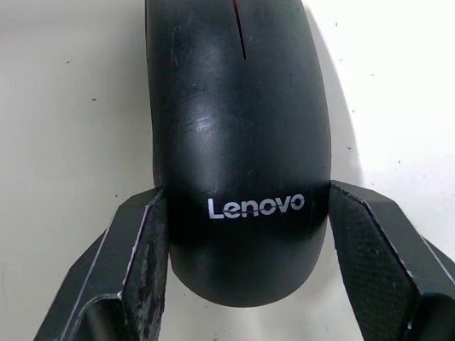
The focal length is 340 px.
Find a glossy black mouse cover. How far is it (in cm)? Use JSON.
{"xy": [242, 137], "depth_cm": 8.8}
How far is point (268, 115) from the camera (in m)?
0.090
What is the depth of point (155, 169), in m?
0.104
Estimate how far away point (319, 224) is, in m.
0.095
